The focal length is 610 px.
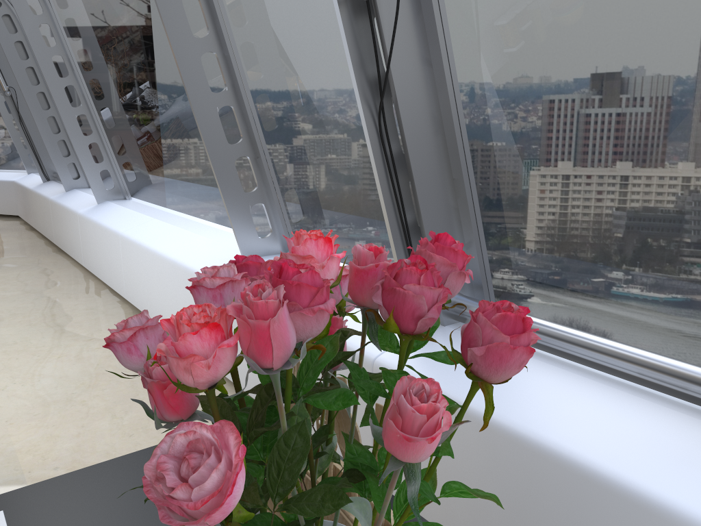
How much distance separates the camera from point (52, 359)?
4.08 m

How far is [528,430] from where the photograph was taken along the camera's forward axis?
5.92ft

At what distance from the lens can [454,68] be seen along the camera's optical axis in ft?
6.95

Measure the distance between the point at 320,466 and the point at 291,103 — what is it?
2.66 meters

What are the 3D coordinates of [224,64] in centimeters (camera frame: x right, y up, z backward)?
(-70, 110, -337)

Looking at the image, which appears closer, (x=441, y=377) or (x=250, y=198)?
(x=441, y=377)

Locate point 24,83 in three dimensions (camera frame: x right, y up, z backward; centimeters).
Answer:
(-385, 212, -717)

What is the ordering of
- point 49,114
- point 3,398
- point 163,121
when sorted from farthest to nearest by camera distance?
point 49,114 → point 163,121 → point 3,398

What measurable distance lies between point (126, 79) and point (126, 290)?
175 centimetres

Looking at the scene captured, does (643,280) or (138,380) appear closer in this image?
(643,280)

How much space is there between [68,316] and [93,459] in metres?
2.43

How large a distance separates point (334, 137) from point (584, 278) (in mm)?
1375

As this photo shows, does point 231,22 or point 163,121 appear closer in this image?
point 231,22

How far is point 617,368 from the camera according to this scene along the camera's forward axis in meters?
1.91

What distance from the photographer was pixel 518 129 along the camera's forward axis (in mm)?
2009

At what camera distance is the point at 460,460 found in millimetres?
2034

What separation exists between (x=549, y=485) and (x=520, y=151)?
1056 mm

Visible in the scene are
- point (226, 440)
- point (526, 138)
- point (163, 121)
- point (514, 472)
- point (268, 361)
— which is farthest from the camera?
point (163, 121)

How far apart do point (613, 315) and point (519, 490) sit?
65 centimetres

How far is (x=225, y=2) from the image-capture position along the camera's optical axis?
10.4ft

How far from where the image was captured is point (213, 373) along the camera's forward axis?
422mm

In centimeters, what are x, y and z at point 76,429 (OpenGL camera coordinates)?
(-142, -86, -314)

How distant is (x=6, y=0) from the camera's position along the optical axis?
6.87m
